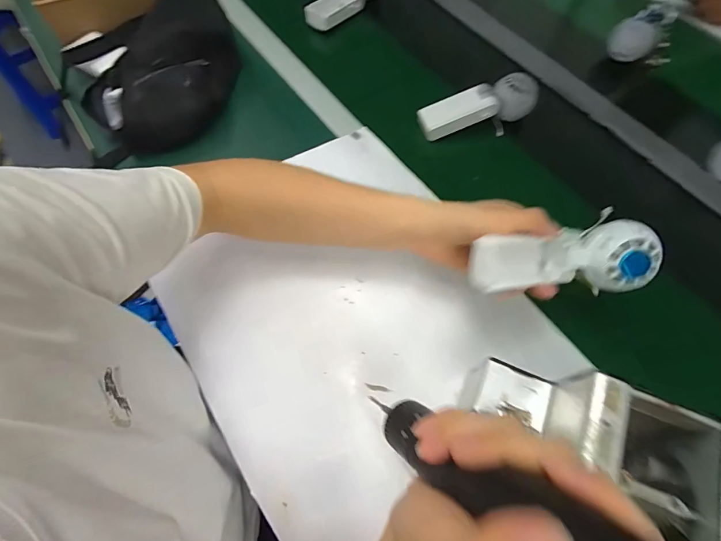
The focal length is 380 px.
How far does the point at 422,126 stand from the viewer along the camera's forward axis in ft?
1.762

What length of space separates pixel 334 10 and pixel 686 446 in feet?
2.461

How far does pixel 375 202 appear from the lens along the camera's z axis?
368 mm

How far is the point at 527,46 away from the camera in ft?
2.127

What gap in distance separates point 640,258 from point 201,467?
42.7 centimetres

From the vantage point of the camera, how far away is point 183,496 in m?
0.290

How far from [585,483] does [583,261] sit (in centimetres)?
24.4

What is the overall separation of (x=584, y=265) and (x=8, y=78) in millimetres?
2297

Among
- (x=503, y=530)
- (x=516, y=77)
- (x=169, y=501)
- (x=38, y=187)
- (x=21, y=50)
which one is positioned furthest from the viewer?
(x=21, y=50)

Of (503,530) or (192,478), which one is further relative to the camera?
(192,478)

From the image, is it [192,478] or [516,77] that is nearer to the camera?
[192,478]

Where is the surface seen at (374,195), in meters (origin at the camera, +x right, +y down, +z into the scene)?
(0.014, -0.073, 0.368)

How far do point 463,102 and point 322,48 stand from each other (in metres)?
0.332

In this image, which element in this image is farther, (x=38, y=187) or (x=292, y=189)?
(x=292, y=189)

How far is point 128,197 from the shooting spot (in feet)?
0.906

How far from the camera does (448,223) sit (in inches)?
14.19

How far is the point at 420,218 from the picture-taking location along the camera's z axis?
365mm

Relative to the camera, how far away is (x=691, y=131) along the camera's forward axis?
101.7 cm

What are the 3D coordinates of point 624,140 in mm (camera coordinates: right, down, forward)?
(412, -203, 591)

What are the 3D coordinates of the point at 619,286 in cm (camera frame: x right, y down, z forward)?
(23.8, 1.5, 34.8)

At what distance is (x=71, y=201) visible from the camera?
0.250 m

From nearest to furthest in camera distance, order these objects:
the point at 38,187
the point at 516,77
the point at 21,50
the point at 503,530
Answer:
the point at 503,530 < the point at 38,187 < the point at 516,77 < the point at 21,50

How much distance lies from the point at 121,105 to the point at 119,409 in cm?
44.3
